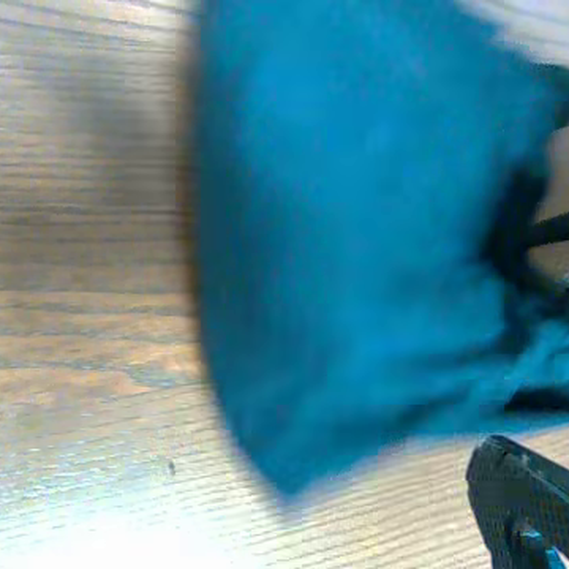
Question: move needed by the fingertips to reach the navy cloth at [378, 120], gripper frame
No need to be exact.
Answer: 90 mm right, then 24 mm up, then 254 mm forward

